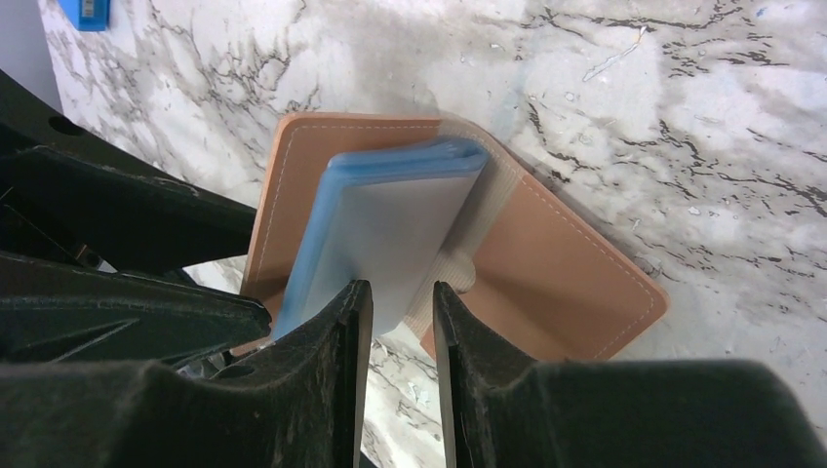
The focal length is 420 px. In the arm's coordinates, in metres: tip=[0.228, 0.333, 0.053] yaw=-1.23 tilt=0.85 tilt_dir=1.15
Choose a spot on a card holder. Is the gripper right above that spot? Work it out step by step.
Card holder: pixel (546, 283)
Spot straight below the gripper: (457, 260)
Offset right in the image: about 0.039 m
Offset up in the image: about 0.001 m
Image right, in the arm's axes = (cos(yaw), sin(yaw)) = (cos(-1.23), sin(-1.23)) = (0.334, -0.942)
Image up, in the arm's axes = (-sin(yaw), cos(yaw)) = (0.942, 0.334)
Move = offset right * image right + offset up * image up = 0.039 * (0.334, -0.942) + 0.001 * (0.942, 0.334) = (0.014, -0.036) m
Target = tip + move = (0.228, 0.333) + (0.014, -0.036) = (0.242, 0.297) m
Distance to move = sqrt(0.014^2 + (-0.036)^2) = 0.039 m
Lined up (within 0.02 m)? 0.039 >= 0.02, so no
